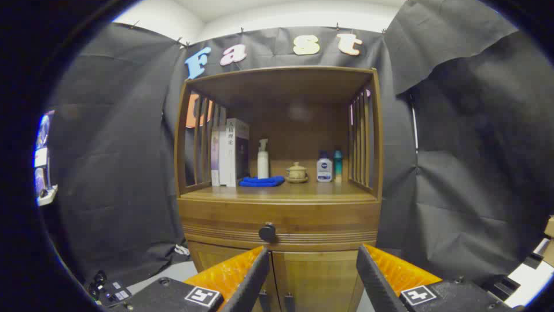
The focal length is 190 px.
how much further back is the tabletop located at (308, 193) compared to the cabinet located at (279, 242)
In this image, the tabletop located at (308, 193) is behind the cabinet located at (279, 242) by roughly 9.5 cm.

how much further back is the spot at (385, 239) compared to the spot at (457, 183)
In this image, the spot at (385, 239) is behind the spot at (457, 183) by roughly 36.2 cm.

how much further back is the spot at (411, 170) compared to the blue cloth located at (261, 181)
In this image, the spot at (411, 170) is behind the blue cloth located at (261, 181) by roughly 18.7 cm.

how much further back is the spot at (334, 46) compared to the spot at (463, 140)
In this image, the spot at (334, 46) is behind the spot at (463, 140) by roughly 60.4 cm.

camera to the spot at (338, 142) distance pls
The depth of the spot at (338, 142) is 74.8 cm.

